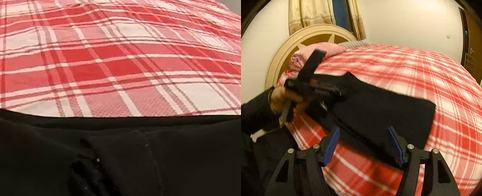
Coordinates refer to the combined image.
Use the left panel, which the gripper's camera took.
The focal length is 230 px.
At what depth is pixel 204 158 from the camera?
0.150 metres

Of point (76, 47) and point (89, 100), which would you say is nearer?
point (89, 100)

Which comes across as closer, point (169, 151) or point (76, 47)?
point (169, 151)

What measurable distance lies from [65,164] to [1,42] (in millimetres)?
209

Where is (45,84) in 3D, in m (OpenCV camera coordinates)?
(-0.067, -0.015, 0.197)

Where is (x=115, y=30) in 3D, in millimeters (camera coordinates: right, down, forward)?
(-8, -95, 310)

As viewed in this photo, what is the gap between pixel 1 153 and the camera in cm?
11.3

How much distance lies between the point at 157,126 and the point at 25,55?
0.540 feet

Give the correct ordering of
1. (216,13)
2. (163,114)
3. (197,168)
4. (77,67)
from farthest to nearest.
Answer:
(216,13) > (77,67) > (163,114) > (197,168)

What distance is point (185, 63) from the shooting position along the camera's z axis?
266 mm

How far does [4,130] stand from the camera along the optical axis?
0.121m

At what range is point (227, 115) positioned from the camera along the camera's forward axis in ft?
0.641

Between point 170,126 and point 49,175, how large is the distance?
9.8 centimetres

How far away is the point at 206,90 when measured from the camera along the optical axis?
227mm

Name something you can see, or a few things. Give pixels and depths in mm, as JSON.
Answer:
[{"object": "red plaid bed cover", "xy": [91, 47], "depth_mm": 264}, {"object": "black pants", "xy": [225, 180], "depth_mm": 139}]

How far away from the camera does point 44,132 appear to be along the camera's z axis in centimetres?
14.0

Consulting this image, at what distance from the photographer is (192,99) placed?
20.8cm

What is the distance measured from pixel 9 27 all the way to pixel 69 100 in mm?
194
